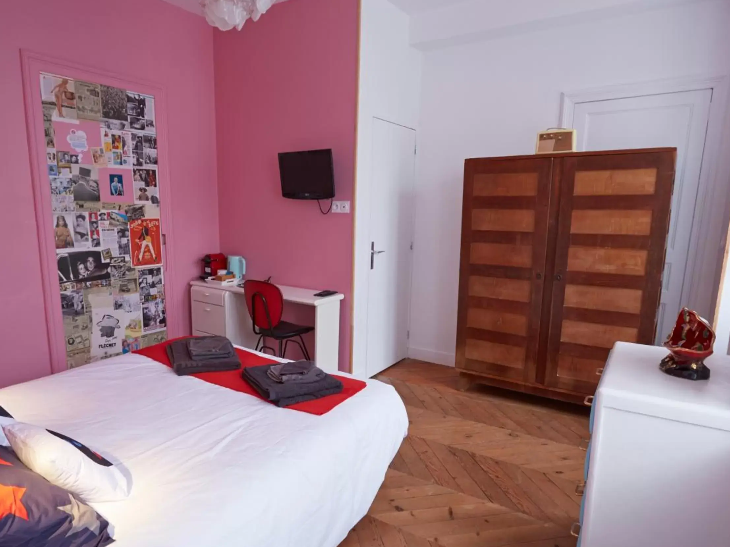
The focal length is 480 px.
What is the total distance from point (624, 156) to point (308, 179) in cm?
207

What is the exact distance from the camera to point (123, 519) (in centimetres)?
124

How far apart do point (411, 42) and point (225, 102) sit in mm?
1612

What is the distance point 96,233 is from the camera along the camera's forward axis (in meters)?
3.24

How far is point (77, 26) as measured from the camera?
3.08 metres

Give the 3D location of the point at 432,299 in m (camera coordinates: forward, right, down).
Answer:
(4.41, 0.60, 0.24)

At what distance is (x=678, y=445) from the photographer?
1.52 m

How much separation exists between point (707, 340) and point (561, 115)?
2456 millimetres

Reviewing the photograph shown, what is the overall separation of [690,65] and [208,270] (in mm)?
3771

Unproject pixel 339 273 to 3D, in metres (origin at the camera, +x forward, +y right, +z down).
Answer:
(3.72, -0.21, 0.01)

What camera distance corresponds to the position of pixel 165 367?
2.34 metres

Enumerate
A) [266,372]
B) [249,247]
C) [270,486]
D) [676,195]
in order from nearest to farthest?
[270,486] < [266,372] < [676,195] < [249,247]

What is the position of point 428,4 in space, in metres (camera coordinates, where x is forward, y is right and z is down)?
(3.78, 0.47, -2.03)

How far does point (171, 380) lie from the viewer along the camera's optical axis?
7.06ft

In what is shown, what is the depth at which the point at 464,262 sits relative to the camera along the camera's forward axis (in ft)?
11.7

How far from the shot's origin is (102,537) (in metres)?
1.14

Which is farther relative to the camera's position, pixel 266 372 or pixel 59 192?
pixel 59 192

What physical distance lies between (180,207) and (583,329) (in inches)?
124

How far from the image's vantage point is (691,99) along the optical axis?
3.33 meters

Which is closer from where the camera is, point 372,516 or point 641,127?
point 372,516

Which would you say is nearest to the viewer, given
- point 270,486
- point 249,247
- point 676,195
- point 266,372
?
point 270,486

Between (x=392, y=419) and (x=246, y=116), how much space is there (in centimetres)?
293
